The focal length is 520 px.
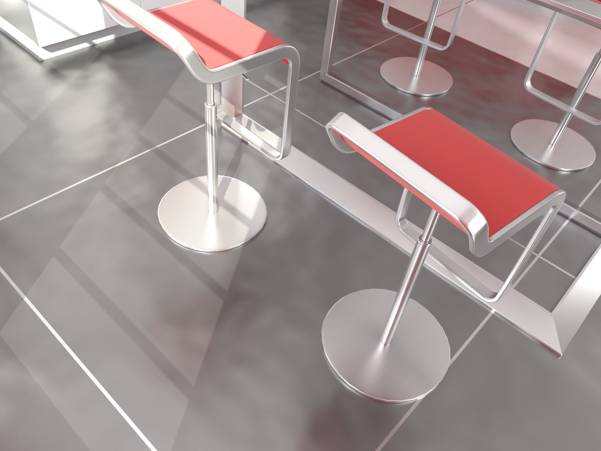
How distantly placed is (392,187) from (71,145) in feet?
4.58

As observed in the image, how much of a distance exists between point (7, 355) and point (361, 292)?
1.12m

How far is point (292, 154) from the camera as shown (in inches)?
90.2

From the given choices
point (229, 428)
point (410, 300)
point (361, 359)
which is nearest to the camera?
point (229, 428)

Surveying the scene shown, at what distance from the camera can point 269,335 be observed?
1.67m

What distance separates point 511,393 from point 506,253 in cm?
62

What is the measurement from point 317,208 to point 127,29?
172cm

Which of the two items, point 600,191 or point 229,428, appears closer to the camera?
point 229,428

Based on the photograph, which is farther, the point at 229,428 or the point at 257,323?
the point at 257,323

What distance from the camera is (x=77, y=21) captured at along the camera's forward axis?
2675 mm

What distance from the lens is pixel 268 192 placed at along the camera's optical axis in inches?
84.8

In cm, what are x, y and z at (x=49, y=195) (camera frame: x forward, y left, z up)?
(201, 97, 11)

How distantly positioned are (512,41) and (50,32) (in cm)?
279

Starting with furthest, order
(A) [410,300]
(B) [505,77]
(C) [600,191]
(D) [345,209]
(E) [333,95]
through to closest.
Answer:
(B) [505,77], (E) [333,95], (C) [600,191], (D) [345,209], (A) [410,300]

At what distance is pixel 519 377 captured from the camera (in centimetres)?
166

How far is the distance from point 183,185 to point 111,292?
570mm

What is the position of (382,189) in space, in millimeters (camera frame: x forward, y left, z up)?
(2242, -353, 155)

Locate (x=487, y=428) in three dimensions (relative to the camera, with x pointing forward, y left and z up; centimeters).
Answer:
(152, -55, -60)

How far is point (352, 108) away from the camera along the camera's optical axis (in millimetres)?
2671

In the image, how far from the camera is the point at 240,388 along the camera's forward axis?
1534mm

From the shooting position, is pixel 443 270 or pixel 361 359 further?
pixel 443 270

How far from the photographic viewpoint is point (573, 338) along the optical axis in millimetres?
1784

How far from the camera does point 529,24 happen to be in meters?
3.69
